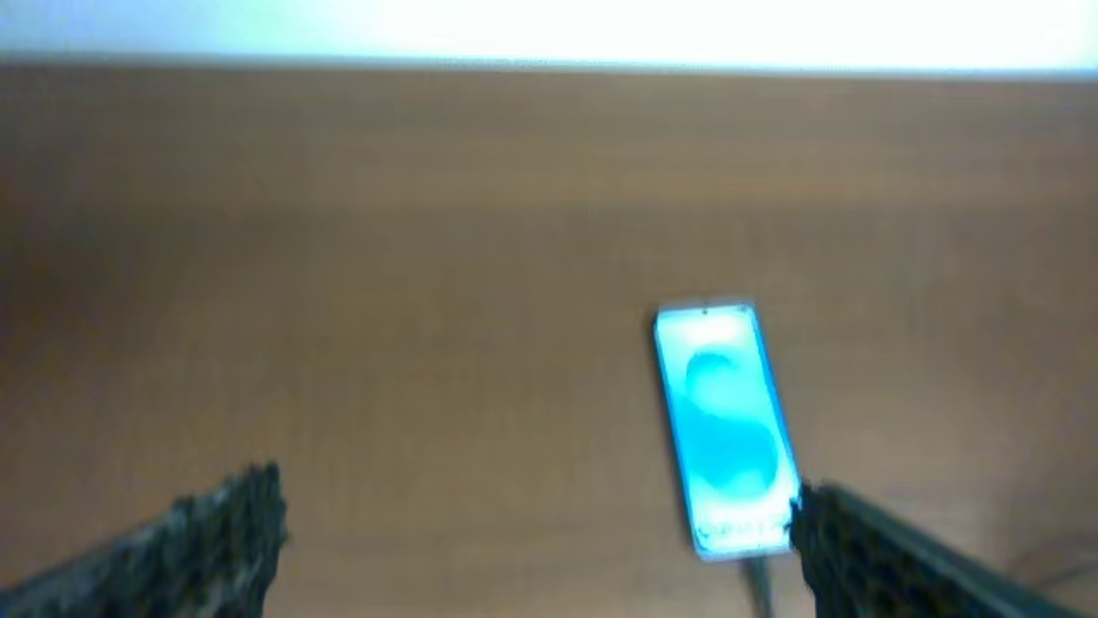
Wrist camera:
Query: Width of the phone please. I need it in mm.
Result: 73
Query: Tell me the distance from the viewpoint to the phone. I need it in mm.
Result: 354
